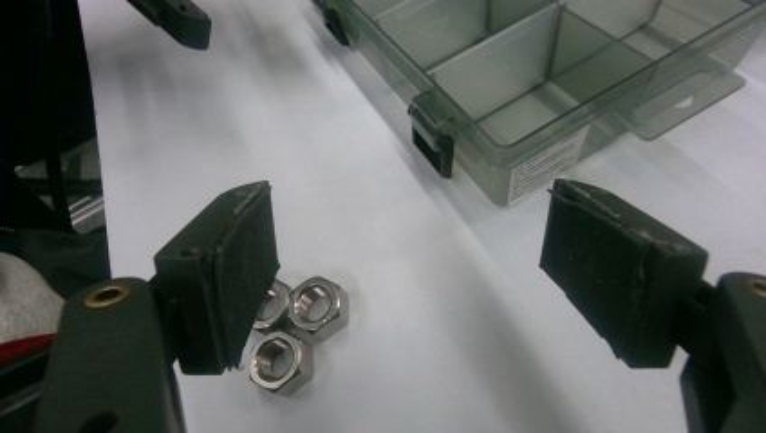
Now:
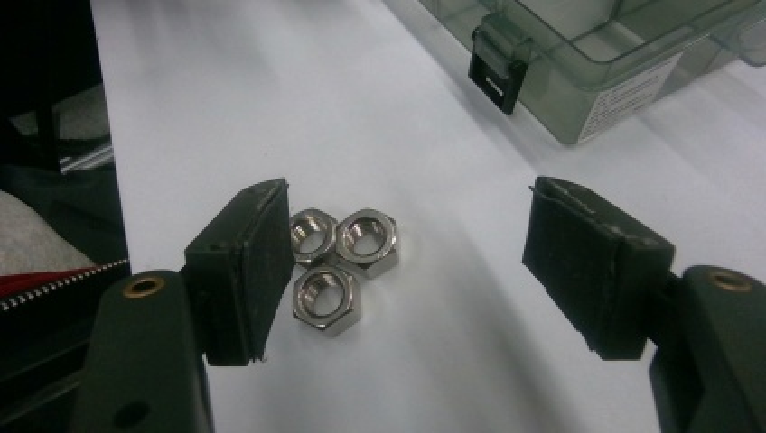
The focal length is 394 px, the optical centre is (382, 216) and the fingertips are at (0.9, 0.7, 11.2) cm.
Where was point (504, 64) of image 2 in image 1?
[433, 139]
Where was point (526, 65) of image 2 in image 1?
[453, 140]
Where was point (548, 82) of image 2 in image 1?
[473, 153]
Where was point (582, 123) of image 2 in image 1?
[506, 190]
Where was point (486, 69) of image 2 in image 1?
[422, 141]
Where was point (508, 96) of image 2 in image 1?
[443, 164]
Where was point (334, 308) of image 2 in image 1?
[286, 369]
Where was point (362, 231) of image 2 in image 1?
[311, 298]
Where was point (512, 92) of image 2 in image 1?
[445, 161]
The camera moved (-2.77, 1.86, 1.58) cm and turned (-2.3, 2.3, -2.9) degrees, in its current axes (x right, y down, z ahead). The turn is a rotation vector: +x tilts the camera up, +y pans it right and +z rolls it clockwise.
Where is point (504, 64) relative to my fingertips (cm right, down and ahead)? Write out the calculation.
Match in image 1: (433, 139)
Lens distortion: small
Corrected for the turn = (433, 139) rotated by (2.3, -2.3, 2.9) degrees = (422, 125)
Disparity in x = 422 - 504 = -82 px
Pixels from centre = 422 - 382 = 40 px
Depth = (focal length * move right - pixels from centre * move ahead) / disparity = (394 * (-2.77) - 40 * 1.58) / (-82) = (-1091.38 - 63.2) / (-82) = -1154.58 / (-82) = 14.1 cm
Right of the camera = (x - centre x) * depth / focal length = (504 - 382) * 14.1 / 394 = 4.4 cm
Down from the camera = (y - centre y) * depth / focal length = (64 - 216) * 14.1 / 394 = -5.4 cm
From the fingertips = (right, down, depth) - fingertips = (4.4, -5.4, 14.1) - (0.9, 0.7, 11.2) = (3.5, -6.1, 2.9) cm
Between the fingers? no
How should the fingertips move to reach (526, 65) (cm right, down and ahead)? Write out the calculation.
Match in image 1: (453, 140)
Lens distortion: small
Corrected for the turn = (453, 140) rotated by (2.3, -2.3, 2.9) degrees = (441, 127)
Disparity in x = 441 - 526 = -85 px
Pixels from centre = 441 - 382 = 59 px
Depth = (focal length * move right - pixels from centre * move ahead) / disparity = (394 * (-2.77) - 59 * 1.58) / (-85) = (-1091.38 - 93.22) / (-85) = -1184.6 / (-85) = 13.9 cm
Right of the camera = (x - centre x) * depth / focal length = (526 - 382) * 13.9 / 394 = 5.1 cm
Down from the camera = (y - centre y) * depth / focal length = (65 - 216) * 13.9 / 394 = -5.3 cm
From the fingertips = (right, down, depth) - fingertips = (5.1, -5.3, 13.9) - (0.9, 0.7, 11.2) = (4.2, -6.0, 2.7) cm
Between the fingers? no
